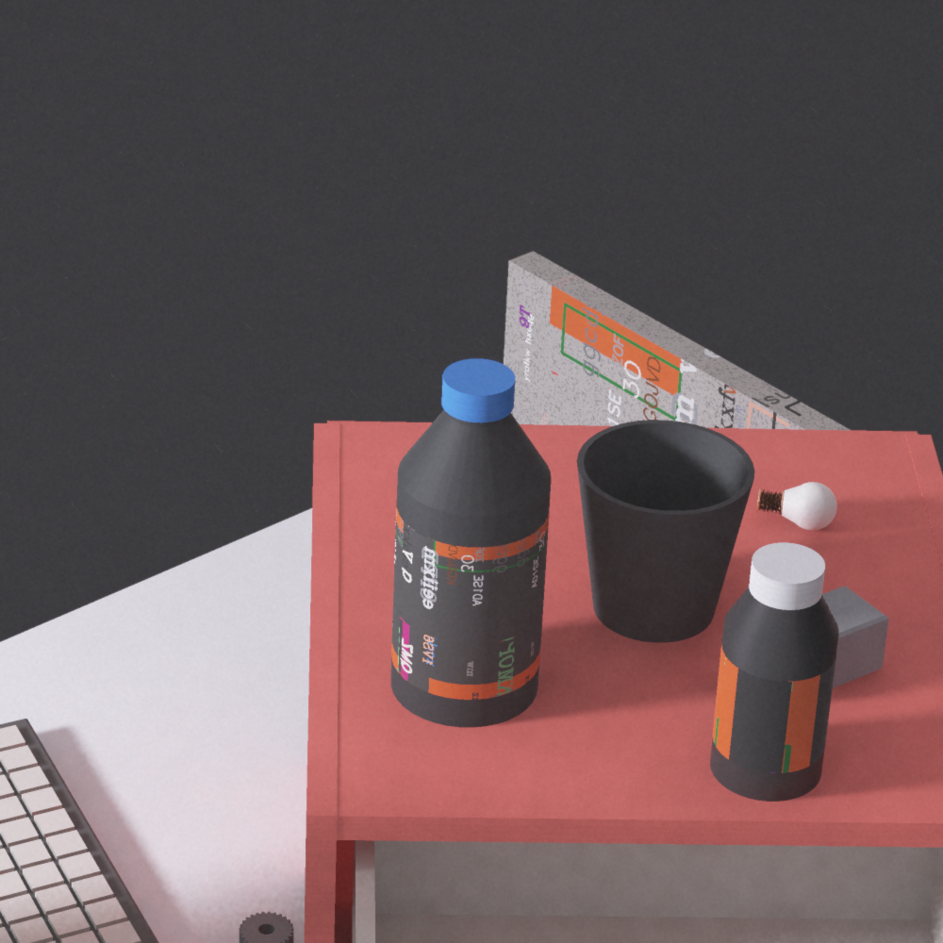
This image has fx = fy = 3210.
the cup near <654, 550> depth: 1.41 meters.
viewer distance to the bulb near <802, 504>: 1.51 meters.
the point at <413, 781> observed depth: 1.35 meters.
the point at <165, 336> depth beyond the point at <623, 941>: 2.09 meters.
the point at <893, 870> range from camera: 1.42 meters.
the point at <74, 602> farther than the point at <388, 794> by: 1.72 meters.
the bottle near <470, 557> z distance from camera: 1.34 meters.
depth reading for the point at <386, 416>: 3.38 meters.
